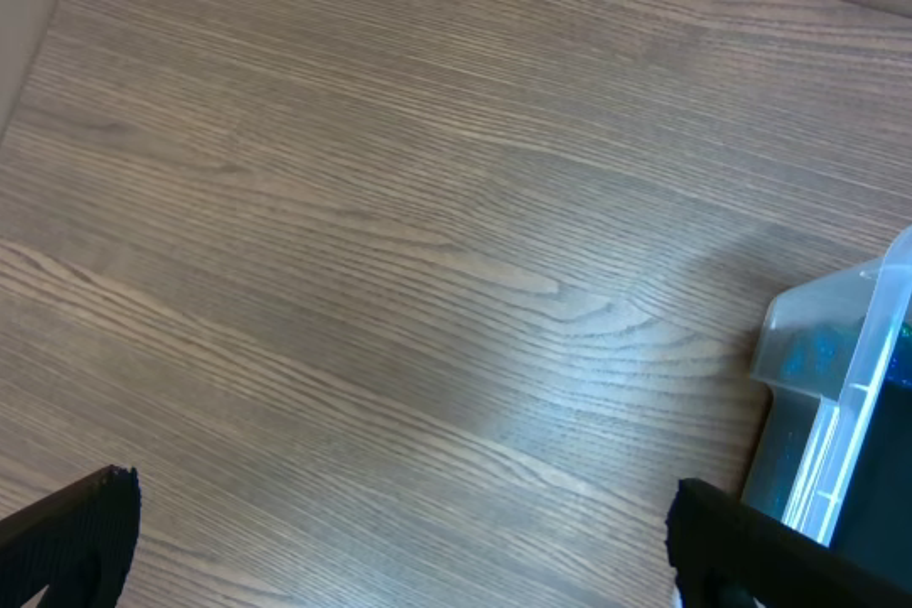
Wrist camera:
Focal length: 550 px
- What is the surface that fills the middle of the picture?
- It is a brown surface with a streaky wood grain.
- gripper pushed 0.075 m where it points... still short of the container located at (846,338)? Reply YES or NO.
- YES
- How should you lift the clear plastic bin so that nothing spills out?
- slowly, keeping it level
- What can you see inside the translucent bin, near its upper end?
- shiny blue things
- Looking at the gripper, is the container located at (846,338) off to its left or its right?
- right
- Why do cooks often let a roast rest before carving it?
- so it keeps its juices
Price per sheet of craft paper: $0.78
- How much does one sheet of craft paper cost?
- One sheet of craft paper costs $0.78.
